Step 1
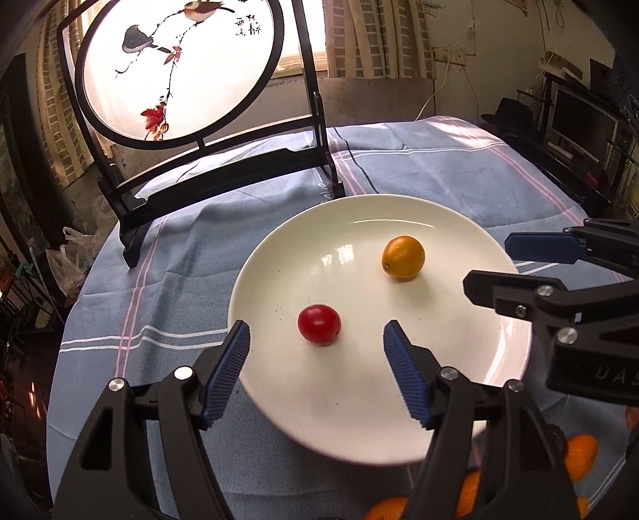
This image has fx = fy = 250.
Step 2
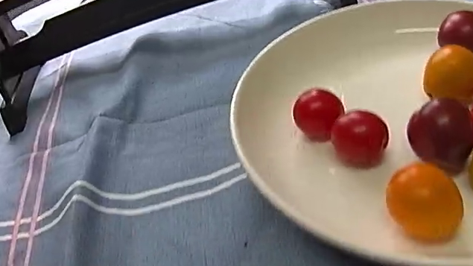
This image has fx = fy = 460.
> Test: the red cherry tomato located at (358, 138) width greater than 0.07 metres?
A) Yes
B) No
B)
